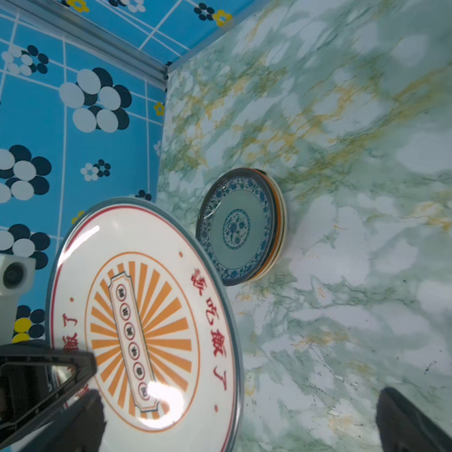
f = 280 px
The large white plate seen at (145, 339) sideways from the fingers: how far? Reply in plain English.

The arm's lateral step to align the jaws with the large white plate seen at (145, 339) is 2.2in left.

Give the along-axis distance from the fingertip plane to the large white plate seen at (145, 339). Reply in plain English.

The forward offset of the large white plate seen at (145, 339) from the gripper's fingertips along the tool axis is 2.8in.

